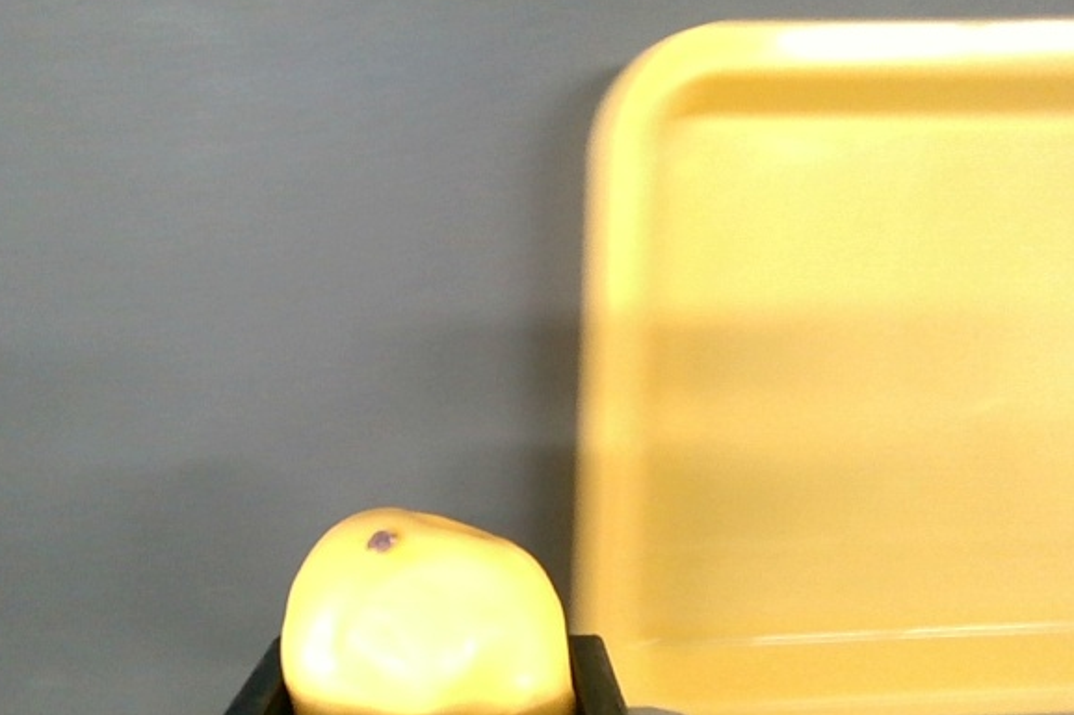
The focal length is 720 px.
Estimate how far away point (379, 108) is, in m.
0.24
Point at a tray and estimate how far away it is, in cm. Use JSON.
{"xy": [835, 348], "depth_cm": 27.3}
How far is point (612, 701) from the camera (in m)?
0.13
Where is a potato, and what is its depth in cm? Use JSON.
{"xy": [424, 663], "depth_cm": 12.6}
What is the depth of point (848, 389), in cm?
27.9
